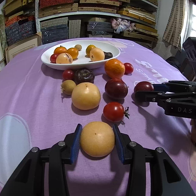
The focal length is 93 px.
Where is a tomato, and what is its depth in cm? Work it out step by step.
Location: (113, 111)
Opposite edges: (102, 113), (128, 110)
Apparent size = sqrt((128 - 102)^2 + (113 - 110)^2) = 26 px
True size ≈ 3.8 cm
Distance = focal length * true size / apparent size = 93 * 3.8 / 26 = 13.6 cm
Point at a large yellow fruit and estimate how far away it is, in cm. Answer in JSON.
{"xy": [86, 96], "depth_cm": 12.9}
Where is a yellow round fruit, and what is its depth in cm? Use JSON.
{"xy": [97, 138], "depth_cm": 9.4}
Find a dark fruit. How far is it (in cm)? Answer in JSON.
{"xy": [84, 75], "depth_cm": 18.1}
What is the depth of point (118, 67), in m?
0.181
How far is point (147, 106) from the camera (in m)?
0.165
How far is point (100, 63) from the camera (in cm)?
20.0
